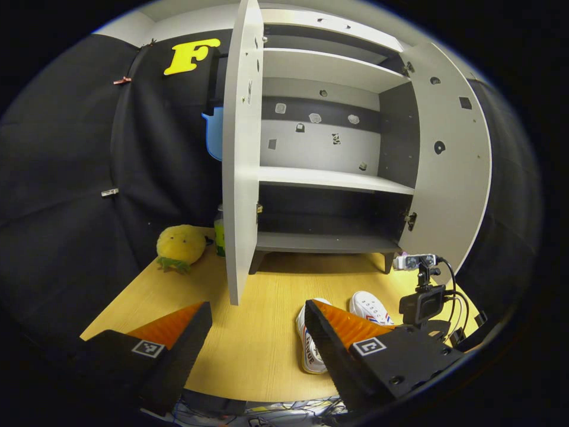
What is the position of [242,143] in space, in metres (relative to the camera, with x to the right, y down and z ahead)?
(-0.052, -0.104, 0.226)

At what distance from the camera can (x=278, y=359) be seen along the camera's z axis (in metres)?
0.27

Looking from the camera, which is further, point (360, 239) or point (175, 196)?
point (175, 196)

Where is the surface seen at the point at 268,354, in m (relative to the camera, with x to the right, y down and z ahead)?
(-0.018, 0.320, 0.280)

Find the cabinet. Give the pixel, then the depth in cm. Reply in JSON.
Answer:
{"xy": [328, 178], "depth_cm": 48.4}

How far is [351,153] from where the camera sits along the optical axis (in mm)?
694

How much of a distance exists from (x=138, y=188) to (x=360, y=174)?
39.59 inches

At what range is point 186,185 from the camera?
0.77 metres

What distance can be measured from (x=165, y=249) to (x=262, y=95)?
2.347 ft

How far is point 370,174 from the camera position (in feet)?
2.38

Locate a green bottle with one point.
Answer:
[219, 231]

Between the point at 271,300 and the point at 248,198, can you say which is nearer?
the point at 248,198

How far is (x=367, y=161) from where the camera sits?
704 millimetres

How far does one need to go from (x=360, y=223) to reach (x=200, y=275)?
1.939ft

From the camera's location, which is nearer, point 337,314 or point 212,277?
point 337,314

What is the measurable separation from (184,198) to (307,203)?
0.56 meters

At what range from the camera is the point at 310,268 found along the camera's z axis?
0.60 metres

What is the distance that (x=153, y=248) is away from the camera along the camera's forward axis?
830 millimetres

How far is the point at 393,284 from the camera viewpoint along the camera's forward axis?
0.51 metres

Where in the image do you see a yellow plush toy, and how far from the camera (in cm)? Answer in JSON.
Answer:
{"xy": [181, 244], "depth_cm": 51.7}
